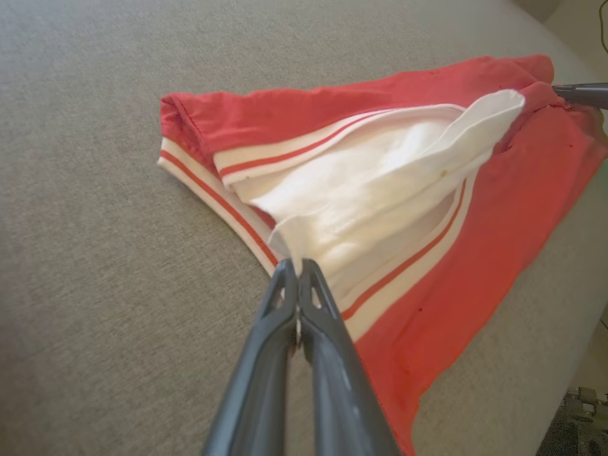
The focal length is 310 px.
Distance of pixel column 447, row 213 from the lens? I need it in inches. 6.4
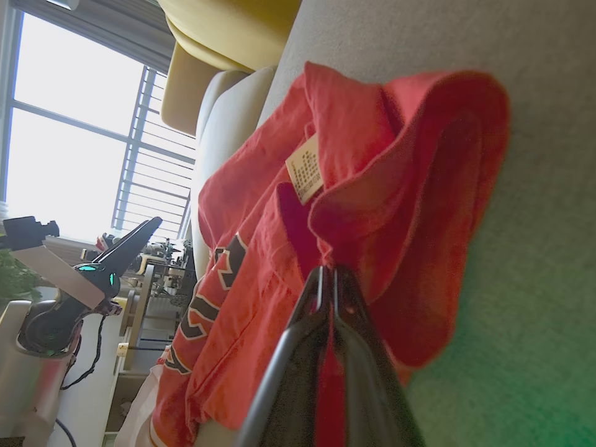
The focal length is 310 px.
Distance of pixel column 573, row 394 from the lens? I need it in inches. 2.3
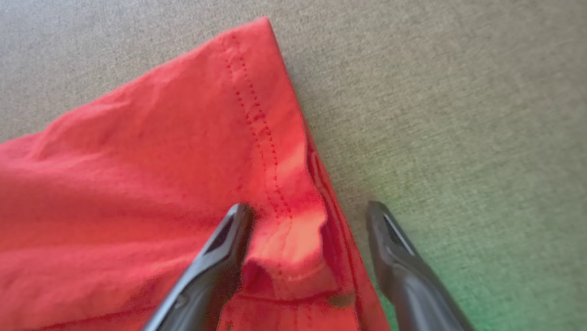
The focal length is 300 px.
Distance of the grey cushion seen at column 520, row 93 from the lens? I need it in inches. 3.7
